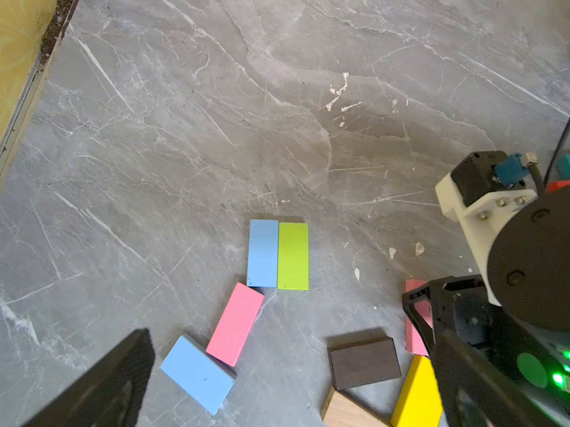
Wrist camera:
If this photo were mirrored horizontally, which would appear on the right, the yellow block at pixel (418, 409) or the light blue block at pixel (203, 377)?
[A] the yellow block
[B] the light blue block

[B] the light blue block

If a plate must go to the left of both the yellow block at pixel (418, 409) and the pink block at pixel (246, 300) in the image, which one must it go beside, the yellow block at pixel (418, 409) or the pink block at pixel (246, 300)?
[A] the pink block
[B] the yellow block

[A] the pink block

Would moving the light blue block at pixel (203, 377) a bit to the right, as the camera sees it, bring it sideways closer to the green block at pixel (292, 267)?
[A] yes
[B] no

[A] yes

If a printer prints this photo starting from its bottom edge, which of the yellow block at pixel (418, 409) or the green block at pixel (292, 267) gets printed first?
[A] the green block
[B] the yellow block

[B] the yellow block

